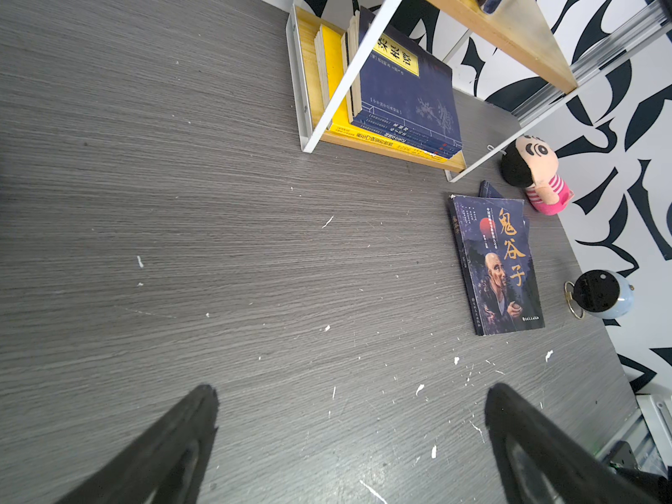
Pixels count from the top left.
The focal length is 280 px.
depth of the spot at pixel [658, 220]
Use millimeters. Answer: It's roughly 582 millimeters from the lens.
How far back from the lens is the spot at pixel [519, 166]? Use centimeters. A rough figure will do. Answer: It's 57 centimeters away.
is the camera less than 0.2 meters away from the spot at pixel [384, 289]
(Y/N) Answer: N
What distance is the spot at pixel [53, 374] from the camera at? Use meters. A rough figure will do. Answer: About 0.20 meters.
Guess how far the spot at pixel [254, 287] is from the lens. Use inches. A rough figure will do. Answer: Depth: 11 inches.
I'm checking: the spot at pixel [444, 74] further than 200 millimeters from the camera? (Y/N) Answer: Y
